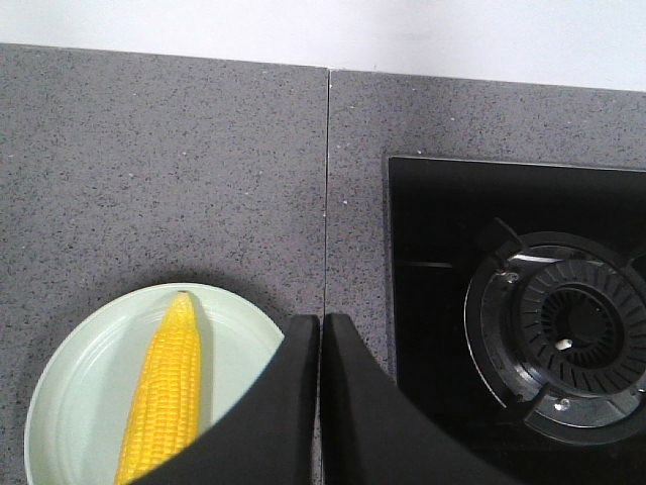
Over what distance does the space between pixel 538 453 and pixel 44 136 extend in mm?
498

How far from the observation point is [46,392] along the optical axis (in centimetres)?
36.1

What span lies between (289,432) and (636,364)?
1.366 feet

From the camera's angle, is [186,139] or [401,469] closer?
[401,469]

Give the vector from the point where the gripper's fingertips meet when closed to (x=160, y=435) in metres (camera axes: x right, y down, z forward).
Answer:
(-0.107, 0.109, 0.215)

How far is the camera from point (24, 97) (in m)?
0.478

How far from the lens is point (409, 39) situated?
493mm

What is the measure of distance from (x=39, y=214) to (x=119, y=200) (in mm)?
65

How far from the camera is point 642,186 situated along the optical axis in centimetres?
49.5

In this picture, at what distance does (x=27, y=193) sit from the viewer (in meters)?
0.438

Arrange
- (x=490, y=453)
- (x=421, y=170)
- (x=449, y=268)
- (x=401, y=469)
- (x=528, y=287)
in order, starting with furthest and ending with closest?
1. (x=421, y=170)
2. (x=449, y=268)
3. (x=528, y=287)
4. (x=490, y=453)
5. (x=401, y=469)

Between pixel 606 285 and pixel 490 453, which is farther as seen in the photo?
pixel 606 285

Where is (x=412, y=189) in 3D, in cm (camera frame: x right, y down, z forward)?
(8.6, -3.6, 47.4)

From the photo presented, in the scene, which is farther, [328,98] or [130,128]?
[328,98]

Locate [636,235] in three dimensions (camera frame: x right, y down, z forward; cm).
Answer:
(29.4, 0.8, 46.9)

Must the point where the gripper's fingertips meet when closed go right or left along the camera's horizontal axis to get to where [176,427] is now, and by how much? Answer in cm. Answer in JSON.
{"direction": "left", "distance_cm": 9.9}

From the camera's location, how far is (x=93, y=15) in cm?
47.1

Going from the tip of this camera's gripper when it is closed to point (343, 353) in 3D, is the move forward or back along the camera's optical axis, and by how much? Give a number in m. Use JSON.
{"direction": "back", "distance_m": 0.025}

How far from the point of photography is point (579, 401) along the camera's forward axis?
0.393 meters

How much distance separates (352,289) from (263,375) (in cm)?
34.2

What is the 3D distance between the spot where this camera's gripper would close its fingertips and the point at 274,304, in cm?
30.1

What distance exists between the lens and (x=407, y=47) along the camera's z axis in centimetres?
50.3

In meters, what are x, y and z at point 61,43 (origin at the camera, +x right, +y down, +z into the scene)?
(-0.261, -0.184, 0.503)

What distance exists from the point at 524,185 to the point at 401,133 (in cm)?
12.9

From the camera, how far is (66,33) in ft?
1.615

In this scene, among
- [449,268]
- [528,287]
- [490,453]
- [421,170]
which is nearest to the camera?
[490,453]

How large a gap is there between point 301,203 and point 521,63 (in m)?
0.277
